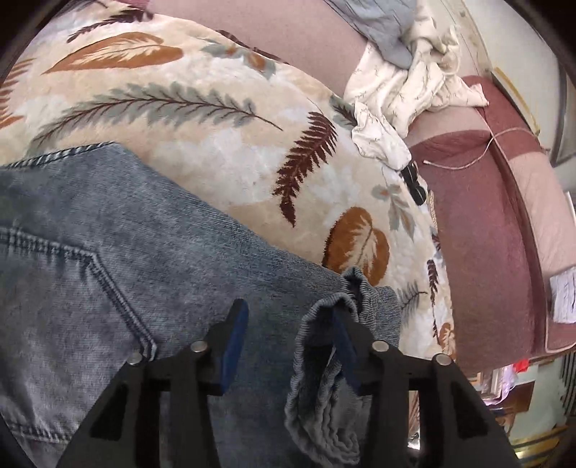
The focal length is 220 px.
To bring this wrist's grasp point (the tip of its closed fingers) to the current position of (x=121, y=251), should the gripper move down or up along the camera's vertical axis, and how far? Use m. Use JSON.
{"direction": "up", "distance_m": 0.033}

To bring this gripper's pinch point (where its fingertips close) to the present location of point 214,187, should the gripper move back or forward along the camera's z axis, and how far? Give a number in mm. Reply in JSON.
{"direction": "forward", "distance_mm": 32}

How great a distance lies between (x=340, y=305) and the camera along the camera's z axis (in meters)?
0.108

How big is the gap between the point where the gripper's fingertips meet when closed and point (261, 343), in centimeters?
3.2

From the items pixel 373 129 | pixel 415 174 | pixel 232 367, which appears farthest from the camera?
pixel 415 174

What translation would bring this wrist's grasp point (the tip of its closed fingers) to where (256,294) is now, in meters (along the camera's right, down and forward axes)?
(-0.020, -0.004, 0.014)

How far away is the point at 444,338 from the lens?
0.403 m

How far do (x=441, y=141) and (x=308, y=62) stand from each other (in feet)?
1.622

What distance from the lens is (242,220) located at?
173mm

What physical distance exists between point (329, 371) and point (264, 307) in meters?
0.061

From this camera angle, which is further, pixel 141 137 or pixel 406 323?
pixel 406 323

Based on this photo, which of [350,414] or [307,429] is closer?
[307,429]

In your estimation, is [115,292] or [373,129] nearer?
[115,292]

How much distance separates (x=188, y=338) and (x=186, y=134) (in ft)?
0.515

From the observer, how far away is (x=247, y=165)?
7.44 inches

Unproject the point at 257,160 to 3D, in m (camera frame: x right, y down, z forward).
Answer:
(-0.028, -0.084, 0.198)

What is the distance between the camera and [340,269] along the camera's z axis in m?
0.233

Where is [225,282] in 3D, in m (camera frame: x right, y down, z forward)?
(-0.038, 0.021, 0.131)

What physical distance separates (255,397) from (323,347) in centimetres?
5.6

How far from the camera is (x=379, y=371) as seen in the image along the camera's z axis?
0.066 m

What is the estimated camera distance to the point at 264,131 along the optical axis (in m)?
0.215

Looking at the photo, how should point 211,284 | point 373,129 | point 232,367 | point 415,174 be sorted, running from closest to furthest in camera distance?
point 232,367, point 211,284, point 373,129, point 415,174

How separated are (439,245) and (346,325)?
57.5cm

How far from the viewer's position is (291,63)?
0.305 meters

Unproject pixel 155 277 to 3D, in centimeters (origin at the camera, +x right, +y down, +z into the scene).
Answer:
(-7.1, 1.6, 10.4)

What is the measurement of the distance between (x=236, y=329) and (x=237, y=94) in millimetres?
244

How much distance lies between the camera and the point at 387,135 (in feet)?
1.251
